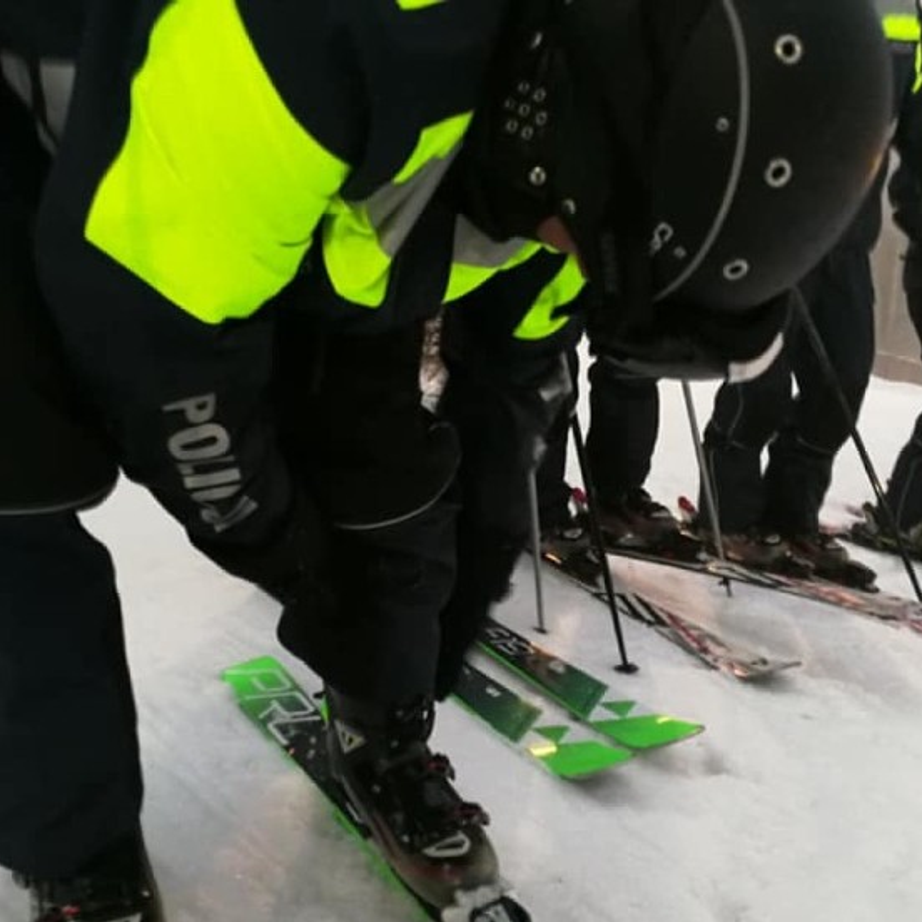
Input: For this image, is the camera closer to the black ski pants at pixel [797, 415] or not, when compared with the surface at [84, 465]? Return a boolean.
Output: false
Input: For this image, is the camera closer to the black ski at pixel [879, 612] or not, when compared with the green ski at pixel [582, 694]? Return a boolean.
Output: false
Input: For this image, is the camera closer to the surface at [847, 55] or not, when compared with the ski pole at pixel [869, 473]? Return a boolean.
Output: true
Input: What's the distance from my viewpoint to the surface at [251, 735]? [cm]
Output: 229.4 centimetres or so.
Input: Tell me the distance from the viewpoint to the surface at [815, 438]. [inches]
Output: The depth is 140.1 inches.
